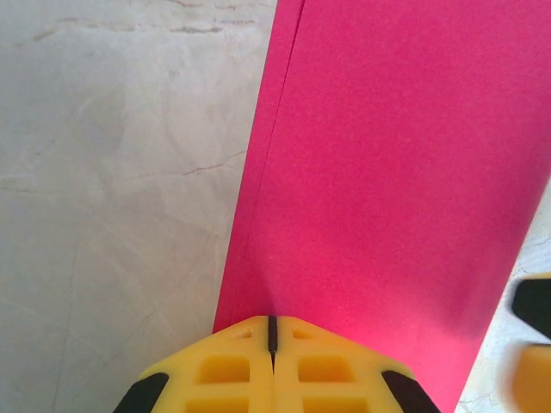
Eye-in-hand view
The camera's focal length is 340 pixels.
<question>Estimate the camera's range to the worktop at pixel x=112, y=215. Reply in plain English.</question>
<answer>About 65 millimeters.</answer>
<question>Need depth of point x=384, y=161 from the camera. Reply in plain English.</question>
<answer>Somewhere near 99 millimeters.</answer>
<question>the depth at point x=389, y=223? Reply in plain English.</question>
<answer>Point x=389, y=223 sits about 106 millimeters away.</answer>
